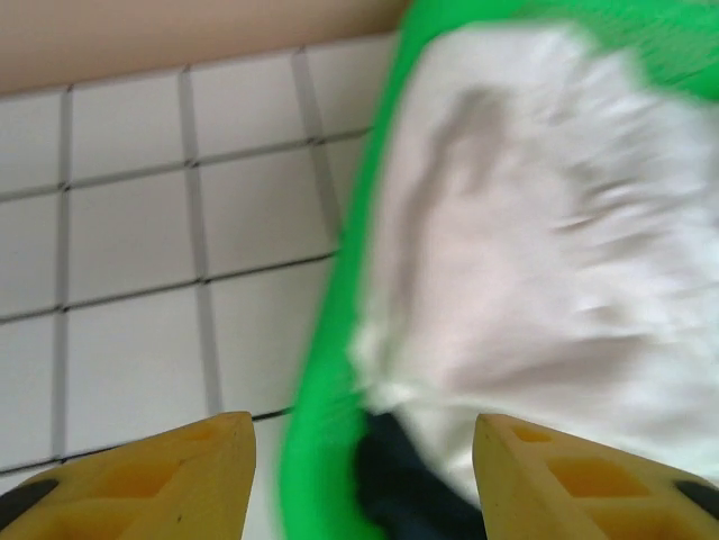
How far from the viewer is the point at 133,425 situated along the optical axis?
28.1 centimetres

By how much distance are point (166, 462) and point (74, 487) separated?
13mm

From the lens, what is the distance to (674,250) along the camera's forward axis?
0.219m

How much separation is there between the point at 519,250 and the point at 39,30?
39.0cm

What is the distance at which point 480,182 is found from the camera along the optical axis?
232 millimetres

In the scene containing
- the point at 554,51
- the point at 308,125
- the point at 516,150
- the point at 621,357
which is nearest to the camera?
the point at 621,357

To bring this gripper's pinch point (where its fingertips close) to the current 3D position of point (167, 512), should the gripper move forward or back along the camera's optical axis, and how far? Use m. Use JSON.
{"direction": "back", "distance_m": 0.037}

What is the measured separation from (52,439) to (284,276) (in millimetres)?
179

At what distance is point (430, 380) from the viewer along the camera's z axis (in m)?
0.210

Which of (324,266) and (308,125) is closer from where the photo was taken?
(324,266)

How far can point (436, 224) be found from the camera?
223 mm

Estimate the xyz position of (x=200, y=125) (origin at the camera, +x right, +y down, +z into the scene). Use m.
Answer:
(-0.128, -0.120, 0.360)

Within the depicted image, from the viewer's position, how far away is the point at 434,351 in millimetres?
210

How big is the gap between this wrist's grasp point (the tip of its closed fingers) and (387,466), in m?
0.170

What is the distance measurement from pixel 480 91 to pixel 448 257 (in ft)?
0.375

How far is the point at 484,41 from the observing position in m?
0.276

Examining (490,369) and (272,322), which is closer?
(490,369)

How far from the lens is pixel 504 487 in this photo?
7.6cm

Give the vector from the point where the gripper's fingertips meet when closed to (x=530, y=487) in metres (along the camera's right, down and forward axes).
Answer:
(0.024, -0.002, -0.029)

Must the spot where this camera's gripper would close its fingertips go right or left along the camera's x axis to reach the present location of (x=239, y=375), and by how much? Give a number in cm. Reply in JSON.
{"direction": "left", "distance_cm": 7.9}

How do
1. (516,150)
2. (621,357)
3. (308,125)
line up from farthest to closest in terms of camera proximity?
(308,125) → (516,150) → (621,357)

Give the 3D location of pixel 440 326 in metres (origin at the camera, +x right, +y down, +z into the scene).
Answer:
(0.040, 0.026, 0.213)

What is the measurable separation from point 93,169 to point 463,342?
1.023 feet

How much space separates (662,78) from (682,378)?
0.217m

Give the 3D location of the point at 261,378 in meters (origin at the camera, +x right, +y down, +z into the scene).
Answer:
(-0.063, 0.069, 0.291)

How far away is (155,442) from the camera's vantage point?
0.075 meters
